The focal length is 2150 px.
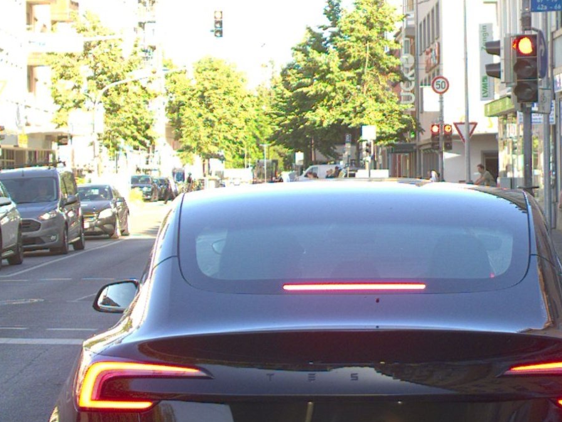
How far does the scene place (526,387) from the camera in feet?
18.6

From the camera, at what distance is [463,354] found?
5663 mm

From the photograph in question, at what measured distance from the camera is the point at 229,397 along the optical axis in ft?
19.1

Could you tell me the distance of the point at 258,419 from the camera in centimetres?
588

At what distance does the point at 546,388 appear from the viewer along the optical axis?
5816mm

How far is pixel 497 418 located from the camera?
5.79 metres

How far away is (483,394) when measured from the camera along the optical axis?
582cm
